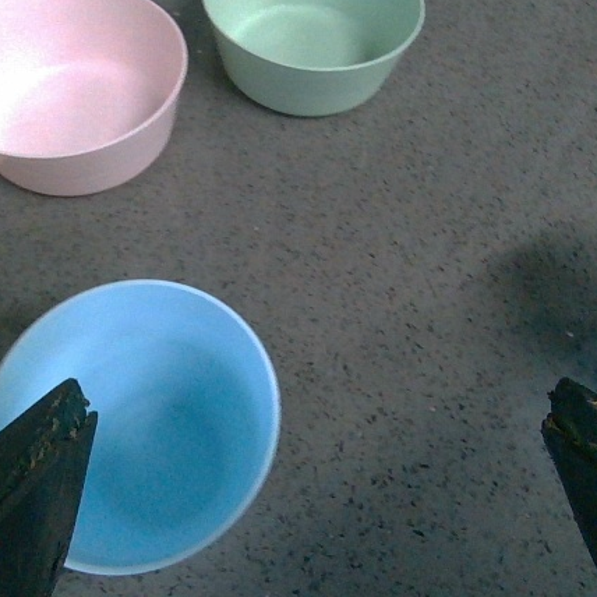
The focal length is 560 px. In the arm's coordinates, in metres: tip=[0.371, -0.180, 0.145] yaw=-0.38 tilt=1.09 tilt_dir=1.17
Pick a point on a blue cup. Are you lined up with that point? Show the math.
Blue cup: pixel (149, 477)
Going straight down, the gripper lands at: (279, 460)
Gap right in the image ≈ -0.043 m
Gap up in the image ≈ 0.010 m, after correcting for the viewing angle (in raw pixels, the point is below the landing spot)
Image right, in the arm's axes = (cos(yaw), sin(yaw)) = (cos(-0.38), sin(-0.38)) = (0.929, -0.371)
Image up, in the arm's axes = (-sin(yaw), cos(yaw)) = (0.371, 0.929)
Move = gap right · image right + gap up · image up = -0.043 · (0.929, -0.371) + 0.010 · (0.371, 0.929) = (-0.036, 0.025) m
New position = tip + move = (0.371, -0.180) + (-0.036, 0.025) = (0.335, -0.155) m
Distance to move = √((-0.036)² + 0.025²) = 0.044 m
Lined up (within 0.02 m)? 0.044 ≥ 0.02, so no
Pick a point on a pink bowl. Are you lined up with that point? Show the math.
Pink bowl: pixel (56, 77)
Going straight down, the gripper lands at: (279, 460)
Gap right in the image ≈ -0.118 m
Gap up in the image ≈ 0.219 m
Image right, in the arm's axes = (cos(yaw), sin(yaw)) = (cos(-0.38), sin(-0.38)) = (0.929, -0.371)
Image up, in the arm's axes = (-sin(yaw), cos(yaw)) = (0.371, 0.929)
Move = gap right · image right + gap up · image up = -0.118 · (0.929, -0.371) + 0.219 · (0.371, 0.929) = (-0.028, 0.247) m
New position = tip + move = (0.371, -0.180) + (-0.028, 0.247) = (0.343, 0.067) m
Distance to move = √((-0.028)² + 0.247²) = 0.249 m
Lined up (within 0.02 m)? 0.249 ≥ 0.02, so no
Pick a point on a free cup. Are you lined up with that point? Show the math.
Free cup: pixel (317, 11)
Going straight down, the gripper lands at: (279, 460)
Gap right in the image ≈ 0.032 m
Gap up in the image ≈ 0.294 m
Image right, in the arm's axes = (cos(yaw), sin(yaw)) = (cos(-0.38), sin(-0.38)) = (0.929, -0.371)
Image up, in the arm's axes = (-sin(yaw), cos(yaw)) = (0.371, 0.929)
Move = gap right · image right + gap up · image up = 0.032 · (0.929, -0.371) + 0.294 · (0.371, 0.929) = (0.139, 0.261) m
New position = tip + move = (0.371, -0.180) + (0.139, 0.261) = (0.510, 0.081) m
Distance to move = √(0.139² + 0.261²) = 0.296 m
Lined up (within 0.02 m)? 0.296 ≥ 0.02, so no
